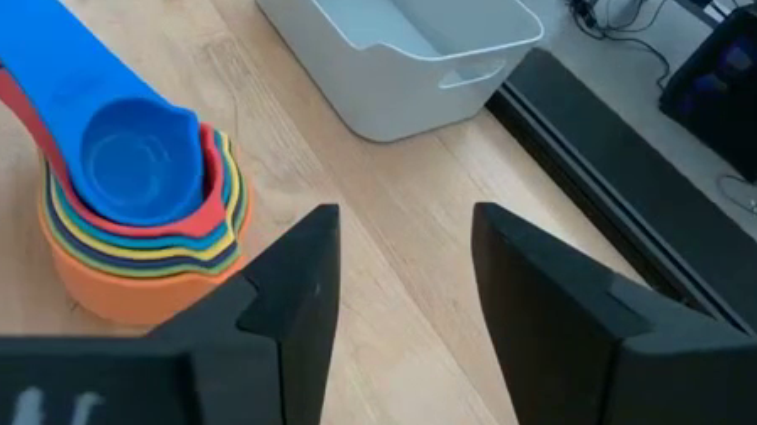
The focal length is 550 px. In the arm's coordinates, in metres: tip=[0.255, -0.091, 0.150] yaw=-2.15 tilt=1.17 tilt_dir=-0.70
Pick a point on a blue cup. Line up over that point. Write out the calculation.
Blue cup: pixel (132, 154)
Spot straight below the gripper: below the picture
Error right in the picture ≈ -0.075 m
Error up in the picture ≈ 0.081 m
Picture right, in the arm's axes = (cos(yaw), sin(yaw)) = (cos(-2.15), sin(-2.15)) = (-0.547, -0.837)
Picture up, in the arm's axes = (-sin(yaw), cos(yaw)) = (0.837, -0.547)
Move = error right · picture right + error up · picture up = -0.075 · (-0.547, -0.837) + 0.081 · (0.837, -0.547) = (0.109, 0.018) m
Goal = tip + move = (0.255, -0.091) + (0.109, 0.018) = (0.364, -0.073) m
Length of the move = √(0.109² + 0.018²) = 0.110 m
Lined up to begin with (within 0.02 m)? 0.110 ≥ 0.02, so no
